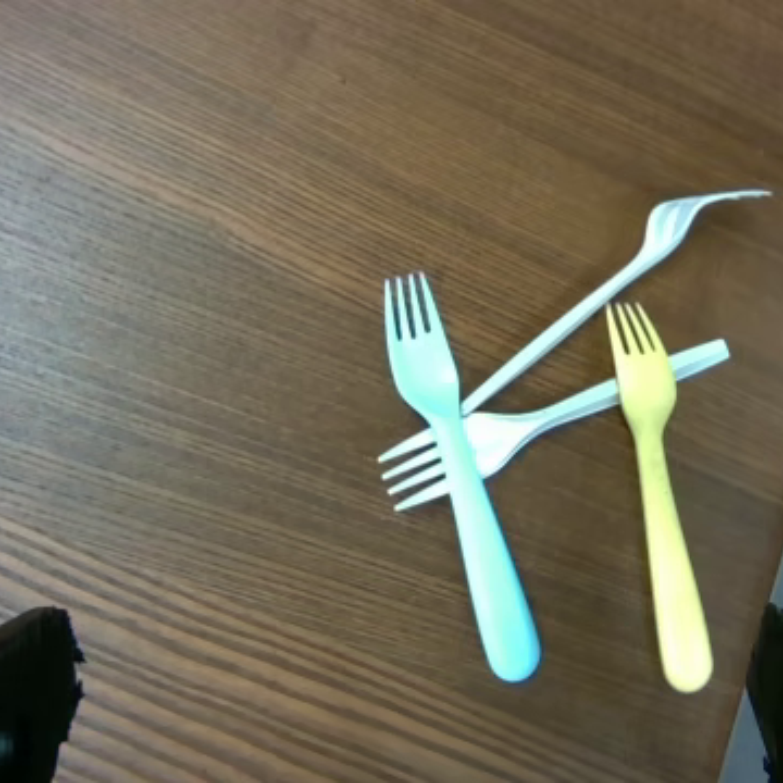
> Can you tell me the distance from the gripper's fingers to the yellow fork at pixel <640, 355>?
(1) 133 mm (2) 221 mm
(2) 221 mm
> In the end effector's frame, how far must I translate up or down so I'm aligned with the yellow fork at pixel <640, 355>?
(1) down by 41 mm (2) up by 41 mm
(1) down by 41 mm
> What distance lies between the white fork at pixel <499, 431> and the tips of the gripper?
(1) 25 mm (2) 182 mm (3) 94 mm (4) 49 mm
(2) 182 mm
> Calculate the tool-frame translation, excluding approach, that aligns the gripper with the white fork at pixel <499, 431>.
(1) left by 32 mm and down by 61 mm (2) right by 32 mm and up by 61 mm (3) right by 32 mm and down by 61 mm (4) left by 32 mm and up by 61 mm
(3) right by 32 mm and down by 61 mm
